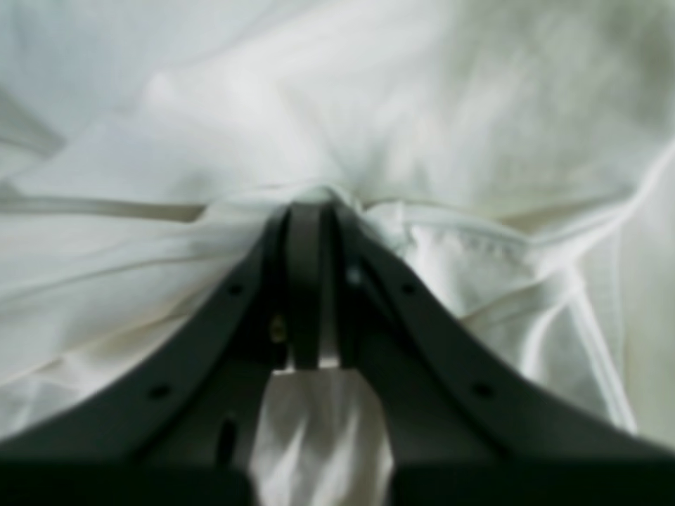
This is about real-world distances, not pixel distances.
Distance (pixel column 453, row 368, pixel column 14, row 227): 13 cm
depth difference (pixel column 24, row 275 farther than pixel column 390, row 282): 3 cm
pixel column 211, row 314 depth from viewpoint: 8 cm
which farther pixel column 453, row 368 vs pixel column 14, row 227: pixel column 14, row 227
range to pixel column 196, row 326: 7 cm
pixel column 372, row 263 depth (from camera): 9 cm
